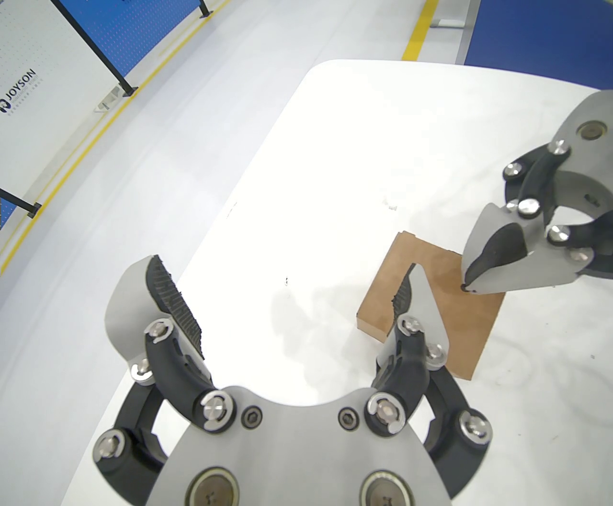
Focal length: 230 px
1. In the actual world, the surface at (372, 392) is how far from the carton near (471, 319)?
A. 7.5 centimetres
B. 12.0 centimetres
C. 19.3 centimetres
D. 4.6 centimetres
B
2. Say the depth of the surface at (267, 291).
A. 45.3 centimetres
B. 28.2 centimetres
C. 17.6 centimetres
B
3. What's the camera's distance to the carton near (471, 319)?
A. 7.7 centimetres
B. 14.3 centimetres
B
